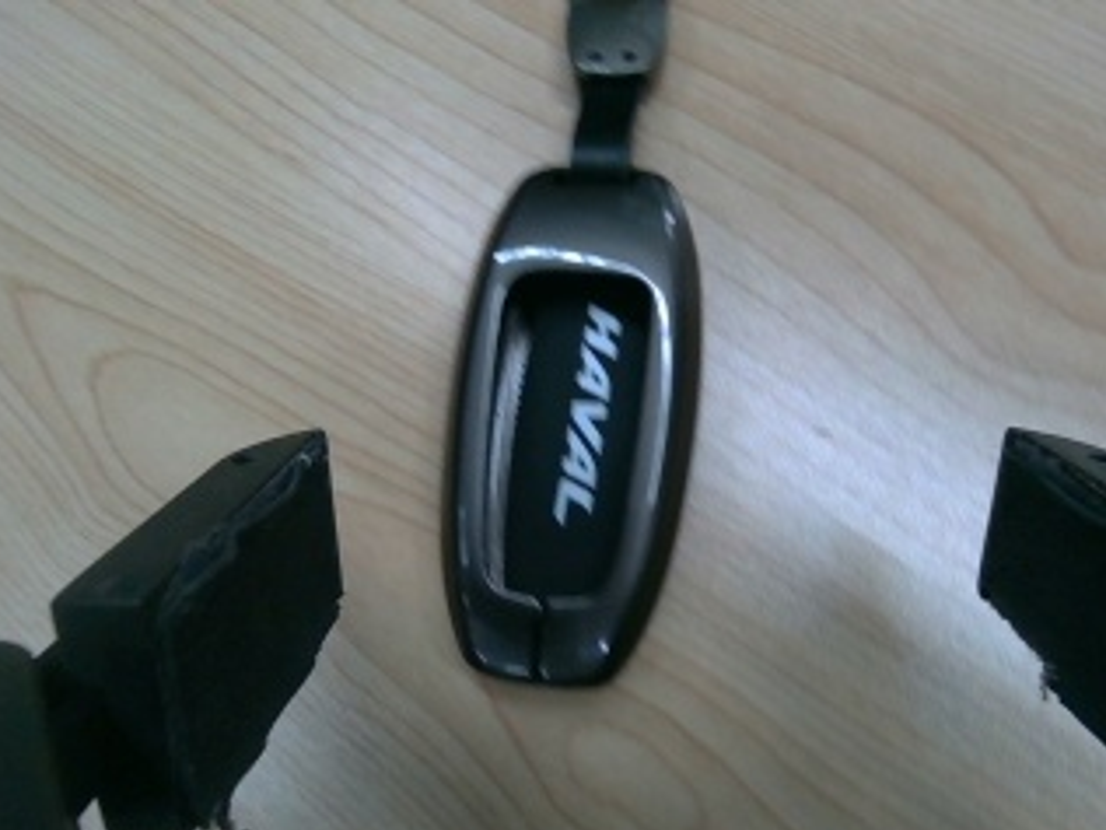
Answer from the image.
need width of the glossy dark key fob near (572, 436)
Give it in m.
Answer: roughly 0.039 meters
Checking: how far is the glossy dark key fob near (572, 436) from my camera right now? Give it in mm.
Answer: roughly 129 millimeters
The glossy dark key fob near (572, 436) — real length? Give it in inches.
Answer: roughly 3.4 inches
